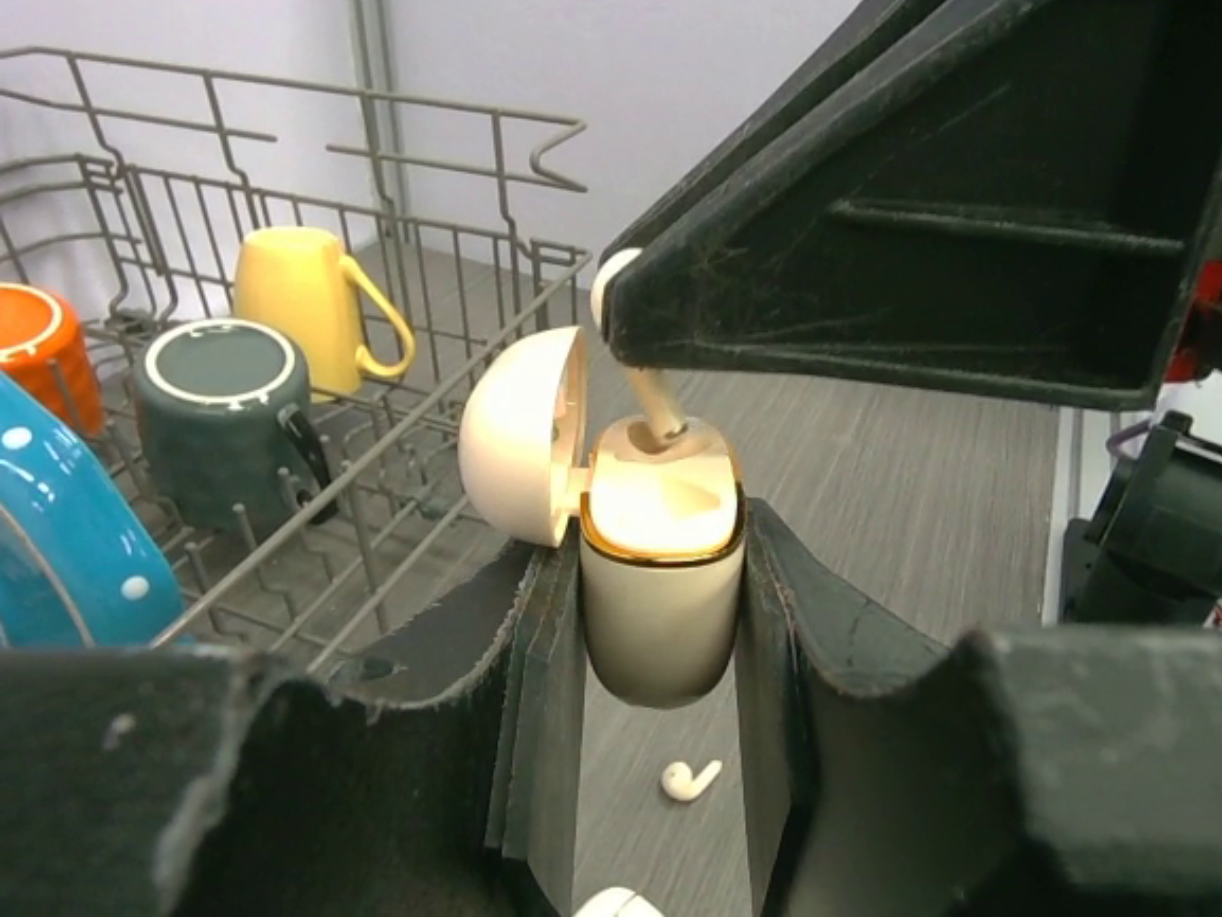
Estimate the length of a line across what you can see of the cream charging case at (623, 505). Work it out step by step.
Physical span ≈ 5.1 cm
Edge pixels: (508, 347), (730, 652)
Span in the image = √((730 - 508)² + (652 - 347)²) = 377 px
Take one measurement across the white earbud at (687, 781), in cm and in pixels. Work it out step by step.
Physical span ≈ 2.5 cm
Edge pixels: (661, 783), (712, 780)
Span in the image = √((712 - 661)² + (783 - 780)²) = 51 px
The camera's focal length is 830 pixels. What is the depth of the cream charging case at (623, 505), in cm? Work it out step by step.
Distance = focal length × physical span / span in the image = 830 × 5.1 / 377 = 11.2 cm
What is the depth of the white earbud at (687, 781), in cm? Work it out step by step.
Distance = focal length × physical span / span in the image = 830 × 2.5 / 51 = 40.7 cm
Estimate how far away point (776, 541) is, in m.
0.115
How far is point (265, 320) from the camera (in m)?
0.521
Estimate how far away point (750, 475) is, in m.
0.600
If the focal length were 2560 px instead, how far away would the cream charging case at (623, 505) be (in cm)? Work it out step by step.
Distance = focal length × physical span / span in the image = 2560 × 5.1 / 377 = 34.6 cm
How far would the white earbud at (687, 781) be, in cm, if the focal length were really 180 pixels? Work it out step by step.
Distance = focal length × physical span / span in the image = 180 × 2.5 / 51 = 8.8 cm
